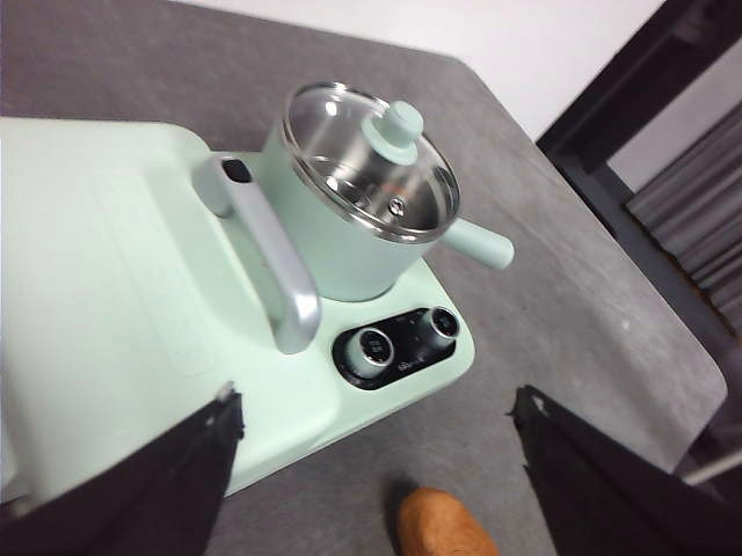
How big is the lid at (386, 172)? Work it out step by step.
Real span ≈ 15.5 cm
Opposite edges: (302, 88), (445, 231)
Span in pixels = √((445 − 302)² + (231 − 88)²) = 202 px
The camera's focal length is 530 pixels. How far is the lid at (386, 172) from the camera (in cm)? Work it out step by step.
Distance from the camera = focal length × real span ÷ span in pixels = 530 × 15.5 ÷ 202 = 40.7 cm
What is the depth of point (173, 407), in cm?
27.4
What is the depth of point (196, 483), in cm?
9.8
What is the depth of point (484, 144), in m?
0.883
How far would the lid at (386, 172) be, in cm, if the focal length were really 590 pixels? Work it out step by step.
Distance from the camera = focal length × real span ÷ span in pixels = 590 × 15.5 ÷ 202 = 45.3 cm
